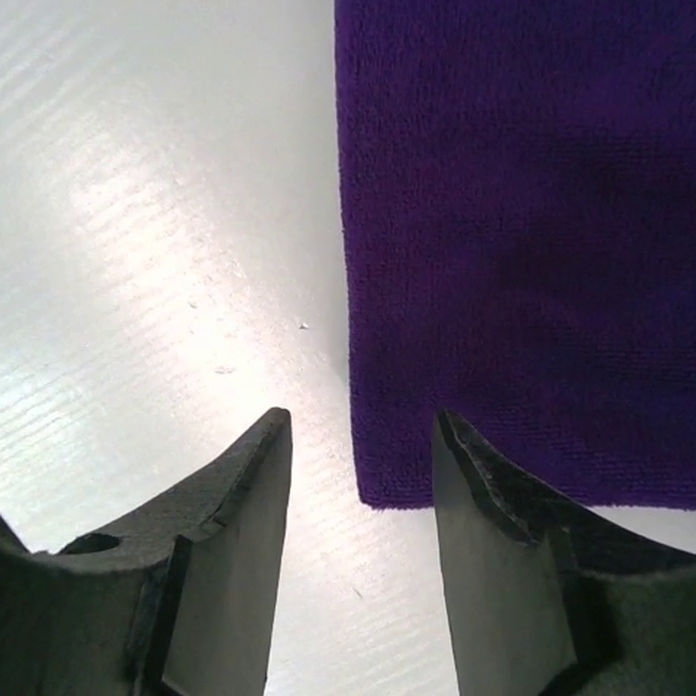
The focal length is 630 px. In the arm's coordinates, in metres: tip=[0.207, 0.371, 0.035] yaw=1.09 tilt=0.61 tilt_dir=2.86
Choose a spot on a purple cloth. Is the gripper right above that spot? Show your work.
Purple cloth: at (659, 181)
Spot straight below the gripper: (369, 394)
Gap right in the image ≈ 0.066 m
Gap up in the image ≈ 0.055 m
Image right, in the arm's axes = (cos(yaw), sin(yaw)) = (cos(1.09), sin(1.09)) = (0.462, 0.887)
Image up, in the arm's axes = (-sin(yaw), cos(yaw)) = (-0.887, 0.462)
Move = gap right × image right + gap up × image up = 0.066 × (0.462, 0.887) + 0.055 × (-0.887, 0.462) = (-0.018, 0.084) m
Goal = tip + move = (0.207, 0.371) + (-0.018, 0.084) = (0.189, 0.455) m
Distance to move = √((-0.018)² + 0.084²) = 0.086 m
Lined up (within 0.02 m)? 0.086 ≥ 0.02, so no
